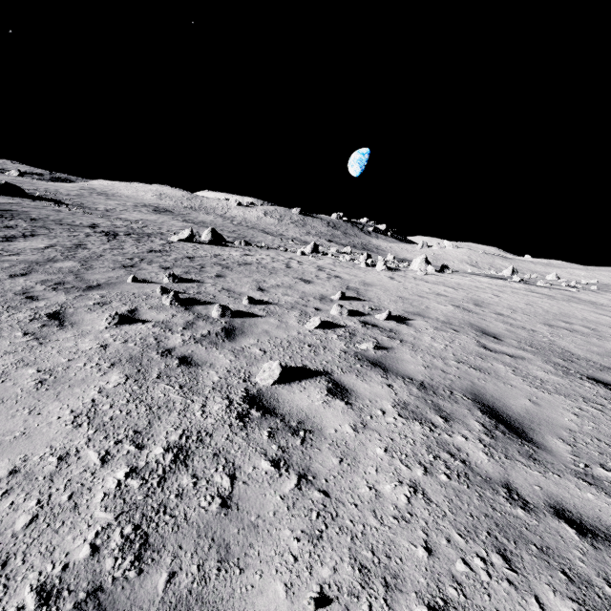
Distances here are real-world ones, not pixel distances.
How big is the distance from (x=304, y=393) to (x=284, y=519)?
5.40 feet

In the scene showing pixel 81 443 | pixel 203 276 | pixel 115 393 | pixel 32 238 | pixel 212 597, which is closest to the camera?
pixel 212 597

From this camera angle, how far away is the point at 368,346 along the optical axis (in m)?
5.32

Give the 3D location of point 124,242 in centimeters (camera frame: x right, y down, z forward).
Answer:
(-1004, -347, 1695)

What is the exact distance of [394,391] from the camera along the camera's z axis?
3.94m

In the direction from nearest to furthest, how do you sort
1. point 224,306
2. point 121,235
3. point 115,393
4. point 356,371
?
point 115,393, point 356,371, point 224,306, point 121,235

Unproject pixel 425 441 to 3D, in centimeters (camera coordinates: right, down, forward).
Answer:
(118, 134, 302)

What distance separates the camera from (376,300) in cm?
962

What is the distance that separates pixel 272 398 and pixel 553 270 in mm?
92950

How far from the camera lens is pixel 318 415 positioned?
3227mm

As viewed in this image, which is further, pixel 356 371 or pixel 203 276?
pixel 203 276

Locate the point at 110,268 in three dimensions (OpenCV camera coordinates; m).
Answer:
(-6.10, -1.15, 9.54)

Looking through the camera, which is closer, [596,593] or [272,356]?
[596,593]

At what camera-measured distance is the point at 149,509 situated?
1.98 m

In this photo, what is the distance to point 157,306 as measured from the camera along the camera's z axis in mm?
6227

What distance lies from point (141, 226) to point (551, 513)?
34.8 metres

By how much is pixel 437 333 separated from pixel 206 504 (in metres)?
5.94

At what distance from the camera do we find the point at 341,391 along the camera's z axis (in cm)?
377

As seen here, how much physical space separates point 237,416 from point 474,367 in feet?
13.3

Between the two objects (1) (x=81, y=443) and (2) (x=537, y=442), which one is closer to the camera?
(1) (x=81, y=443)

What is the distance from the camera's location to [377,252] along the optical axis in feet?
249

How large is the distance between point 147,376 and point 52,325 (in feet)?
7.79

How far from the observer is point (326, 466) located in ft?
8.34
